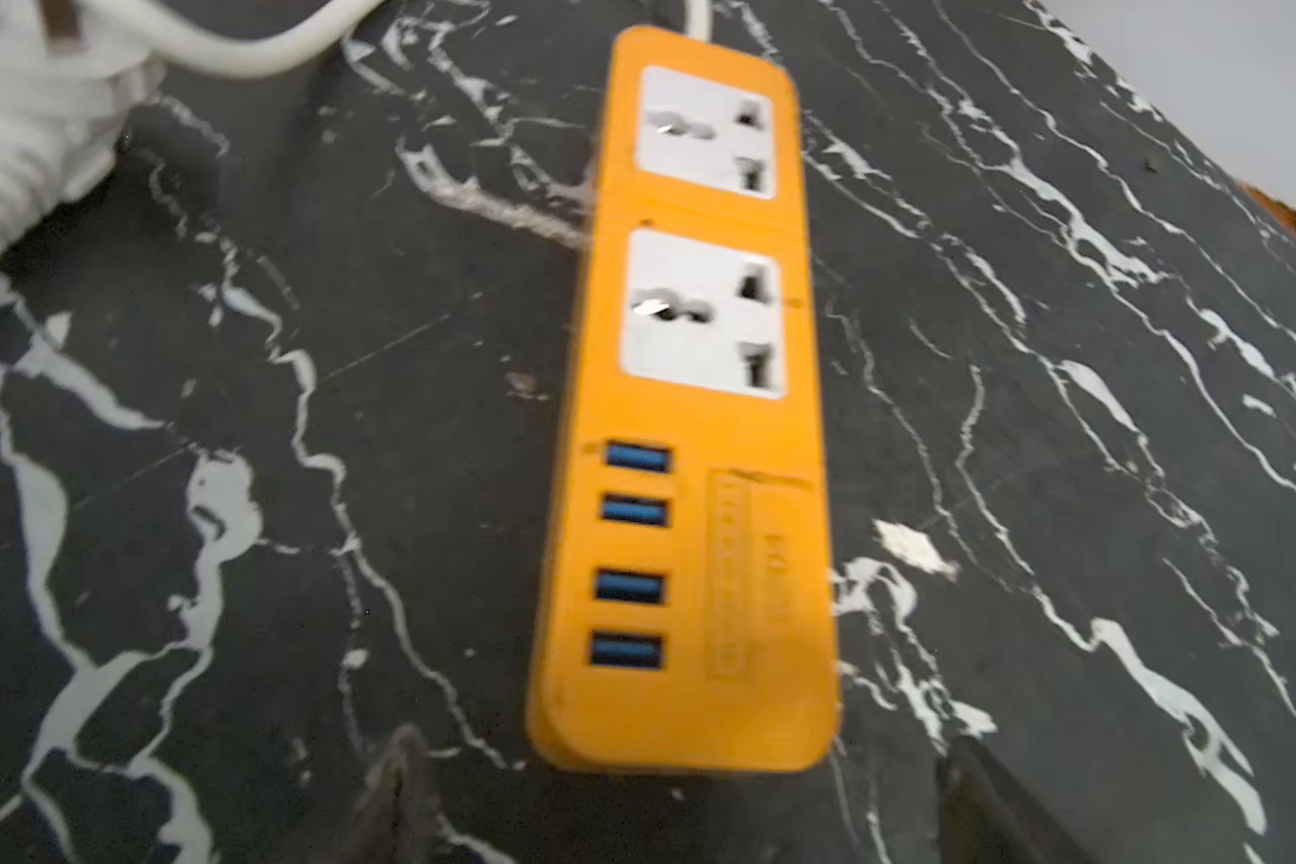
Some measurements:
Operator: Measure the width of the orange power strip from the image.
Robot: ~1.9 in
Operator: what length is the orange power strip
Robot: ~6.1 in
